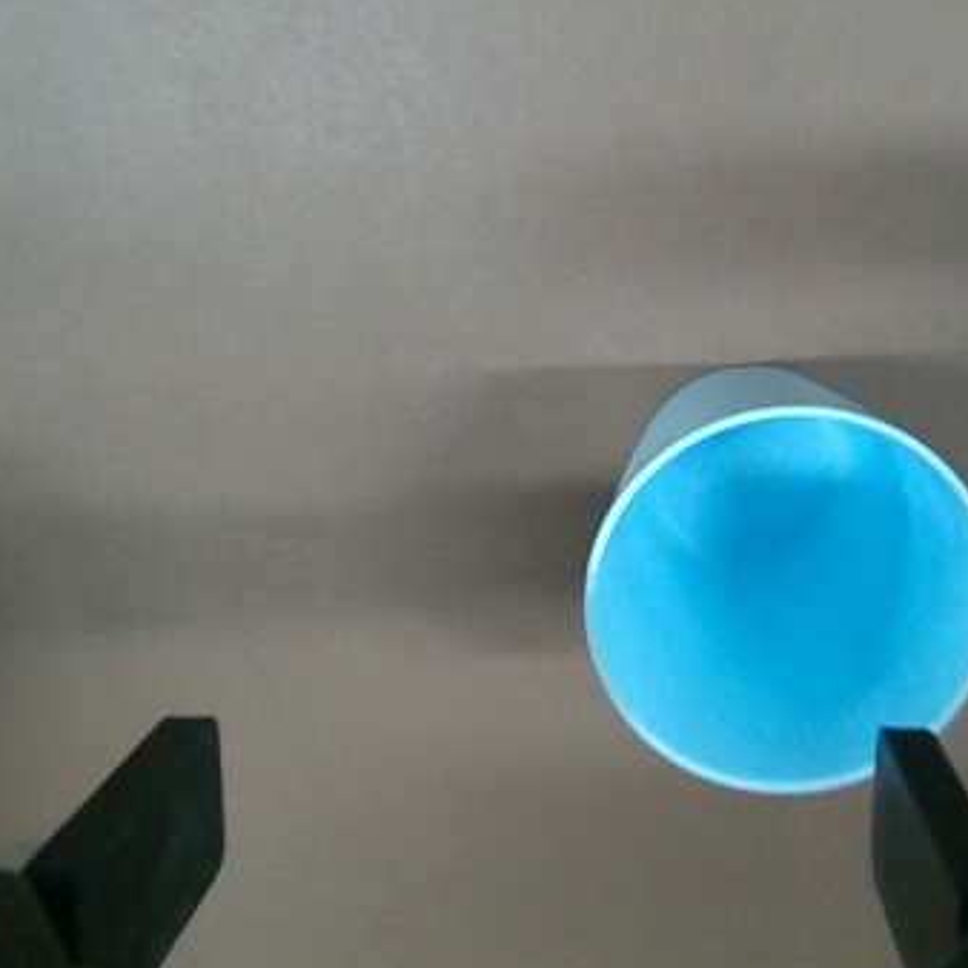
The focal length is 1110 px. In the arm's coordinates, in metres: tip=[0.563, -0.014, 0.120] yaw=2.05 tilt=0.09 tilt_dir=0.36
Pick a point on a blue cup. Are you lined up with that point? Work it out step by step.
Blue cup: pixel (791, 577)
Going straight down, the gripper lands at: (584, 520)
Error right in the picture ≈ 0.053 m
Error up in the picture ≈ -0.013 m
Picture right, in the arm's axes = (cos(yaw), sin(yaw)) = (cos(2.05), sin(2.05)) = (-0.461, 0.887)
Picture up, in the arm's axes = (-sin(yaw), cos(yaw)) = (-0.887, -0.461)
Move = error right · picture right + error up · picture up = 0.053 · (-0.461, 0.887) + (-0.013) · (-0.887, -0.461) = (-0.013, 0.053) m
Goal = tip + move = (0.563, -0.014) + (-0.013, 0.053) = (0.550, 0.039) m
Length of the move = √((-0.013)² + 0.053²) = 0.055 m
Lined up (within 0.02 m)? 0.055 ≥ 0.02, so no
